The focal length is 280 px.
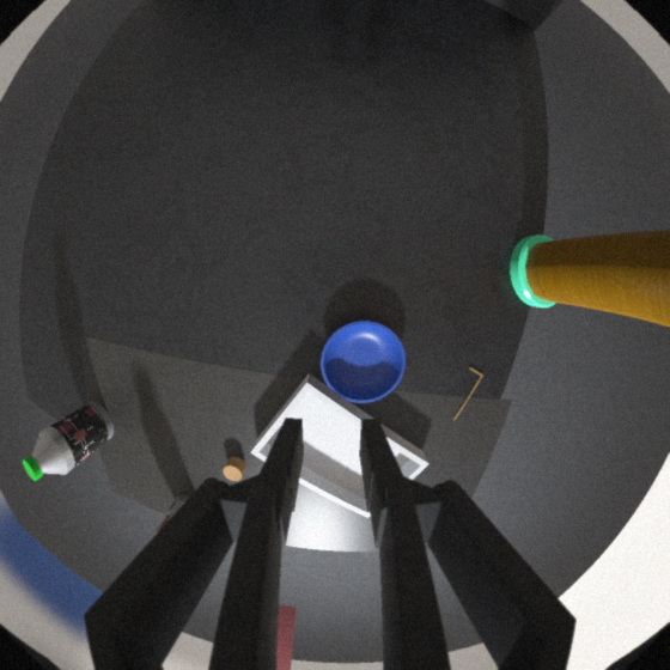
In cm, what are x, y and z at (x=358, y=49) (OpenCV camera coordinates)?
(3.1, -37.7, 22.2)

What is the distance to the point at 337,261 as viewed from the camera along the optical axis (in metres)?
0.277

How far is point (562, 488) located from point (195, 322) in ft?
7.154

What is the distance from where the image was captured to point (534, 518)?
48.24 inches

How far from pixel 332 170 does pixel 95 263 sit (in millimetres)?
337

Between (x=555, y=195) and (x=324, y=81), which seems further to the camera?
(x=555, y=195)

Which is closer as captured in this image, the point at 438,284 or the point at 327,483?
the point at 438,284

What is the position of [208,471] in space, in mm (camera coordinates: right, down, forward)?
(-176, 191, 324)

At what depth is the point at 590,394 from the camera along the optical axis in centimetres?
105.8

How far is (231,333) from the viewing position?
289 millimetres

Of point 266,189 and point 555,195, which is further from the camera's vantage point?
point 555,195

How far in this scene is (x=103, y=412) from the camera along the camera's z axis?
0.988 feet

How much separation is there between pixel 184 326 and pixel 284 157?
221 mm

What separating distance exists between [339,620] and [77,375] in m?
2.636

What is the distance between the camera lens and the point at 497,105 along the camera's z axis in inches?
9.28

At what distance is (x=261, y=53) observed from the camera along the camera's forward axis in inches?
8.66

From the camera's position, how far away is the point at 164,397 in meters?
0.303
